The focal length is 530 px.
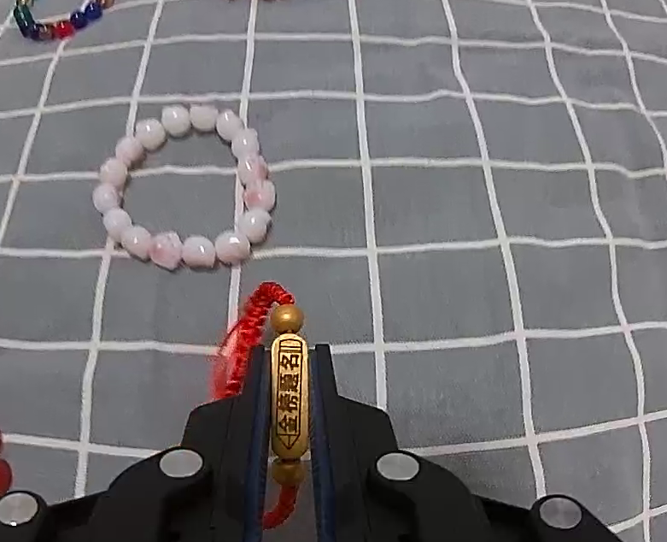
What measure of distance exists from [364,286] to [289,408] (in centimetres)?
8.0

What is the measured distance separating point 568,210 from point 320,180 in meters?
0.100

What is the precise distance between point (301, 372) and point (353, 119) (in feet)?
0.430

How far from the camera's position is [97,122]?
0.665ft

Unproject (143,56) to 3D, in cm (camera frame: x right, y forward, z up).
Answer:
(-8.8, 21.8, 9.9)

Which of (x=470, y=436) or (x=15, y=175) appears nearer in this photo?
(x=470, y=436)

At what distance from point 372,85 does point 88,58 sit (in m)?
0.136

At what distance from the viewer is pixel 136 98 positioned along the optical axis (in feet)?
0.683

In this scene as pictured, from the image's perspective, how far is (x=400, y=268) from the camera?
18.4cm

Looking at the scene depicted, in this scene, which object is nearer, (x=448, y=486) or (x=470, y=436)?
(x=448, y=486)

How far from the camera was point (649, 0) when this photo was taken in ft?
0.823

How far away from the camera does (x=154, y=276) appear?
6.99 inches

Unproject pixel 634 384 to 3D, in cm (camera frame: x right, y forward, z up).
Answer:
(11.0, 16.7, -4.3)

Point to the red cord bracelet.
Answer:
[284,400]

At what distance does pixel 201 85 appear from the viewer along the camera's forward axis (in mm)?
212

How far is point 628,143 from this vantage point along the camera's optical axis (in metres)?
0.211

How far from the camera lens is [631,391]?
0.165m

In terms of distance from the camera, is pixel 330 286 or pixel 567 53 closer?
pixel 330 286
